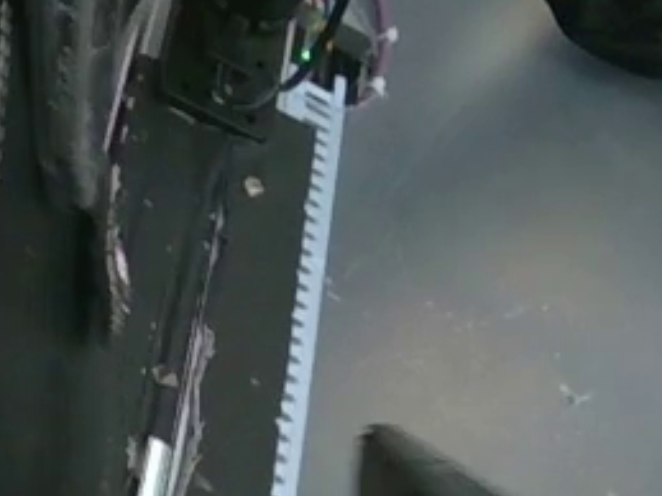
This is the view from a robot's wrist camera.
Along the viewing direction, how far away is the surface at (279,315)?
1. 5.4 centimeters
2. 25.8 centimeters
3. 11.8 centimeters
4. 56.6 centimeters
4.

Find the depth of the surface at (632,57).
1. 19.4 centimeters
2. 84.6 centimeters
3. 177.0 centimeters
4. 40.5 centimeters
2.

How far does the surface at (402,139) lie from the point of view of this shot?
1. 17.3 centimeters
2. 68.7 centimeters
3. 27.4 centimeters
4. 43.4 centimeters
2.

What depth would a depth sensor at the camera report for the surface at (226,141)?
1. 40.3 centimeters
2. 59.6 centimeters
3. 27.3 centimeters
2.

Check whether the surface at (236,136) lies at a greater depth than the surface at (571,21).
1. Yes
2. No
2.

Given 81 centimeters, is the surface at (284,134) nearer the camera than that?
1. Yes
2. No
1.

